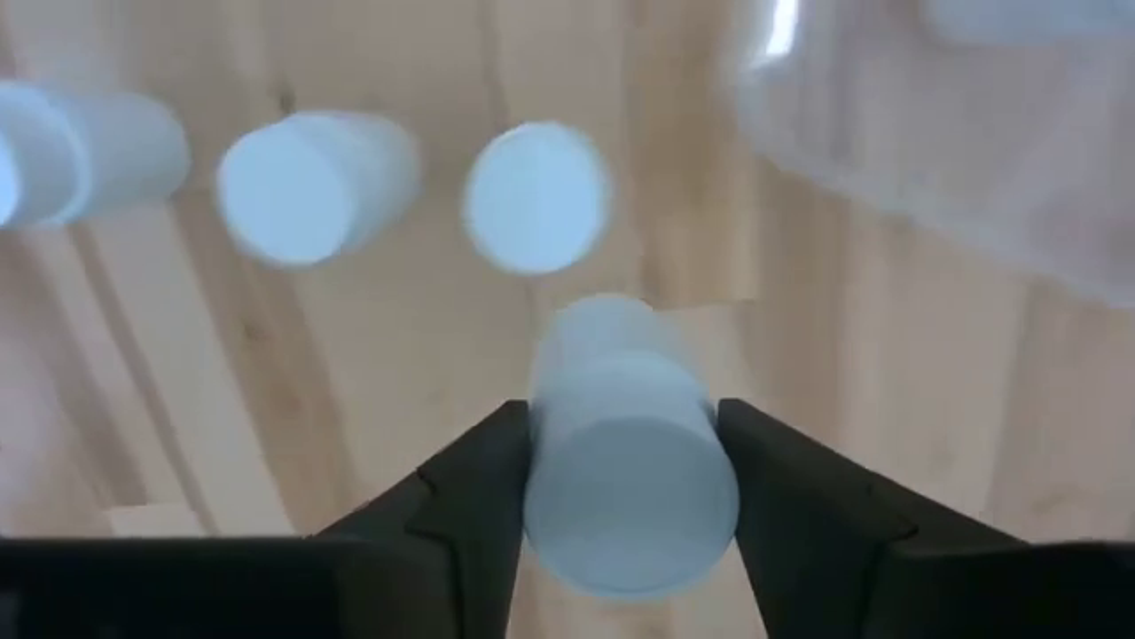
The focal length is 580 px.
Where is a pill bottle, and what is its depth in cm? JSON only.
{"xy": [625, 442], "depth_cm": 8.7}
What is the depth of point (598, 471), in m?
0.088
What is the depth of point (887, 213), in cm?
21.9
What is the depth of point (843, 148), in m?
0.211
